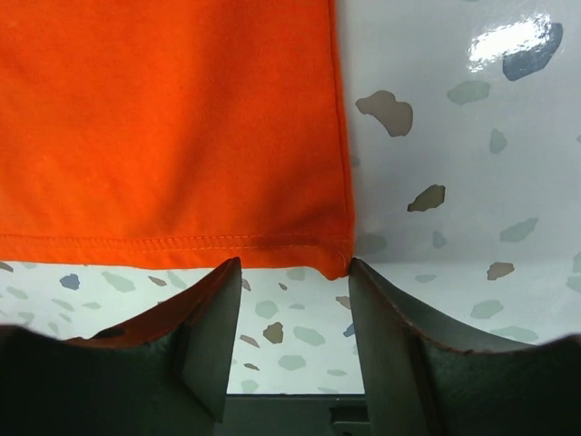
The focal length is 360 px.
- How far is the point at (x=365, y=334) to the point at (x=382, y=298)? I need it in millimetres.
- approximately 20 mm
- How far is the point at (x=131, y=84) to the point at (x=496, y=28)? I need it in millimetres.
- approximately 117 mm
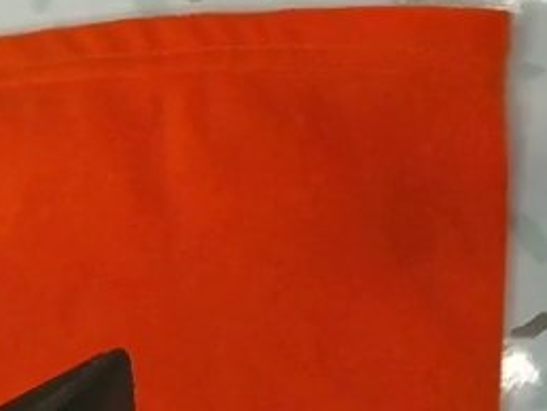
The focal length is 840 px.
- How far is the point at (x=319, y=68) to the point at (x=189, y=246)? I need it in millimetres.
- approximately 71 mm
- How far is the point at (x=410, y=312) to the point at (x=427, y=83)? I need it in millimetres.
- approximately 70 mm
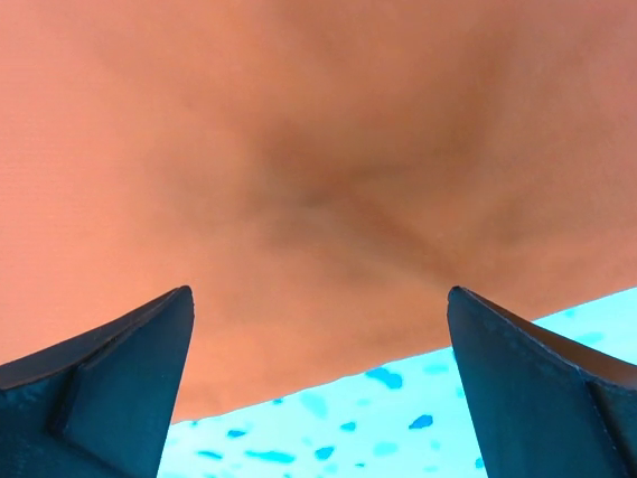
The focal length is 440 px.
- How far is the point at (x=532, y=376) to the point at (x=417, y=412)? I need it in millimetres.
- approximately 142 mm
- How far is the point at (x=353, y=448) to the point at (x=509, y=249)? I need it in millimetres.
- approximately 145 mm
